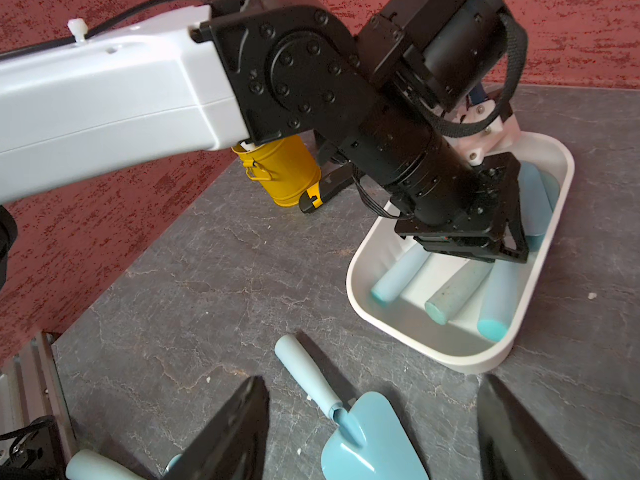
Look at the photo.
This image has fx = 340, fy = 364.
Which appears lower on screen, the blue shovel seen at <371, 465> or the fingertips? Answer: In the picture, the blue shovel seen at <371, 465> appears lower than the fingertips.
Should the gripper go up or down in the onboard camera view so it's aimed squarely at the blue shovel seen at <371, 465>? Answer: That's a move down.
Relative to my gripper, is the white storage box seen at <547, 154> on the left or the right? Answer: Pretty sure it's right.
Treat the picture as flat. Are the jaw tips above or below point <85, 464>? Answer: In the picture, the jaw tips are above point <85, 464>.
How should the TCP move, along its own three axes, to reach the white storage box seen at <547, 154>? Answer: Go 18.9 centimetres to the right, 2.6 centimetres down and 27.9 centimetres forward.
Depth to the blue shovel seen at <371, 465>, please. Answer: Depth: 26.9 centimetres.
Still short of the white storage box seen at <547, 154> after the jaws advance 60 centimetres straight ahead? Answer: No
